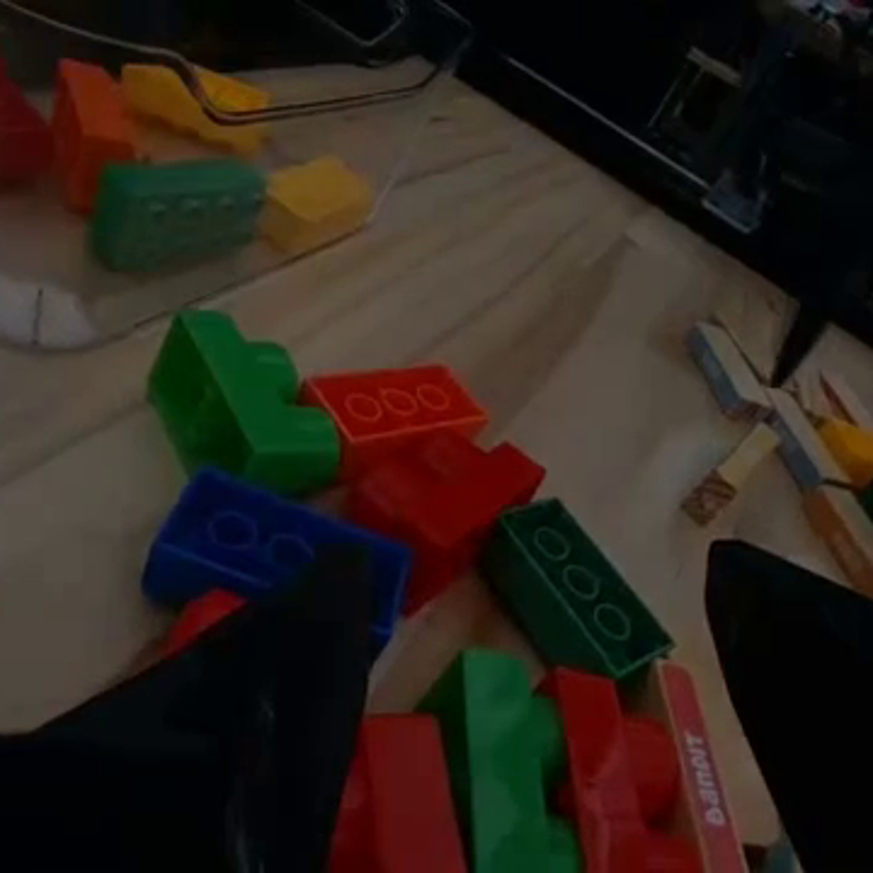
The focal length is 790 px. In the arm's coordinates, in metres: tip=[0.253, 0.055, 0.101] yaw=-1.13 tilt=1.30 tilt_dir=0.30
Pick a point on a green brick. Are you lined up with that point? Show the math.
Green brick: pixel (580, 583)
Spot straight below the gripper: below the image
Error right in the image ≈ 0.072 m
Error up in the image ≈ 0.103 m
Image right, in the arm's axes = (cos(yaw), sin(yaw)) = (cos(-1.13), sin(-1.13)) = (0.427, -0.904)
Image up, in the arm's axes = (-sin(yaw), cos(yaw)) = (0.904, 0.427)
Move = error right × image right + error up × image up = 0.072 × (0.427, -0.904) + 0.103 × (0.904, 0.427) = (0.124, -0.021) m
New position = tip + move = (0.253, 0.055) + (0.124, -0.021) = (0.377, 0.034) m
Distance to move = √(0.124² + (-0.021)²) = 0.126 m
Lined up (within 0.02 m)? 0.126 ≥ 0.02, so no
